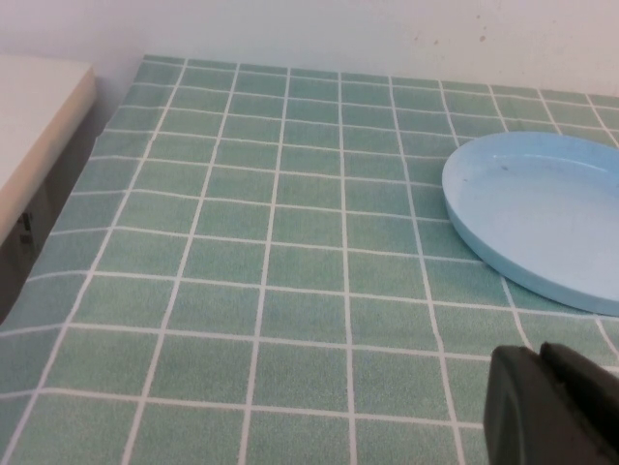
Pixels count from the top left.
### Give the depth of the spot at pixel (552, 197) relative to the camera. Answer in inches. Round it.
17 in

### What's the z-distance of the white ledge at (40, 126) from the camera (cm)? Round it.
45 cm

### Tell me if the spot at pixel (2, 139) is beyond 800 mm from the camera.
no

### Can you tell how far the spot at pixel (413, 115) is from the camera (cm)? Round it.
53 cm

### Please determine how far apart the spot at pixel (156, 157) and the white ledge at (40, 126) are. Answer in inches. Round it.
4 in

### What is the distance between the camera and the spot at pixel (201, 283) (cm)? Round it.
34 cm

